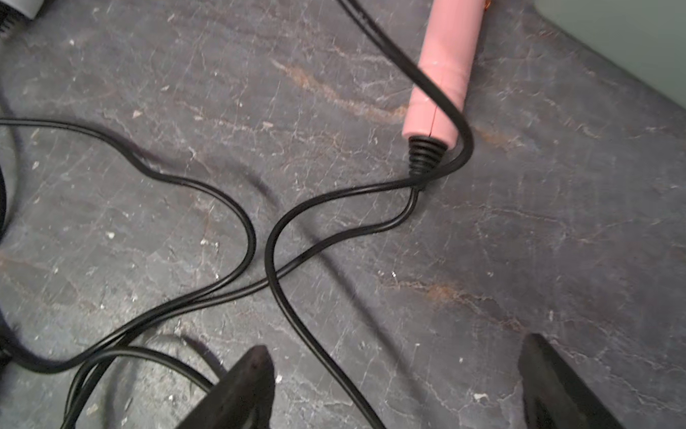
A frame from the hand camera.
Q1. Q: distance between the point at column 18, row 245 and the point at column 338, row 301, in inches?
A1. 7.8

Q2. So how far away from us is the point at column 284, row 247 in this picture, in inches?
A2. 8.7

Q3. I want to know how far the point at column 18, row 245 is from the camera. Answer in inches.
A3. 9.5

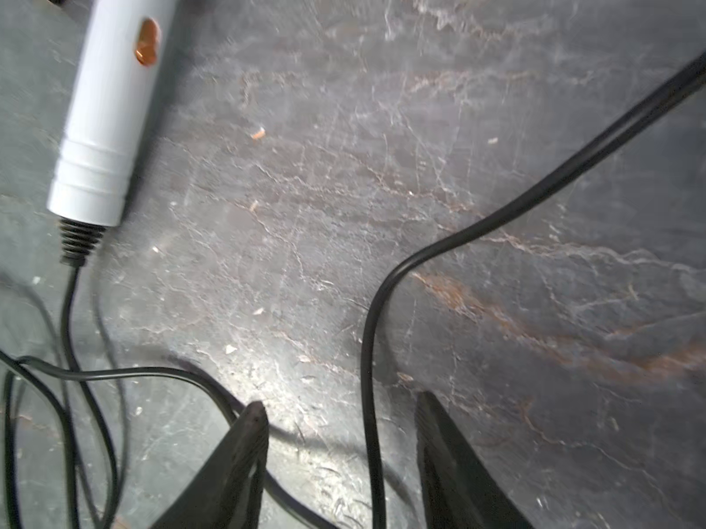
Q4. Q: distance between the point at column 167, row 433 and the point at column 162, row 204, in inches?
A4. 4.8

Q5. So how far away from us is the point at column 326, row 198 in this picture, in inches?
A5. 5.9

Q6. I want to know how far the point at column 655, row 311 is from the camera. Answer in inches.
A6. 4.5

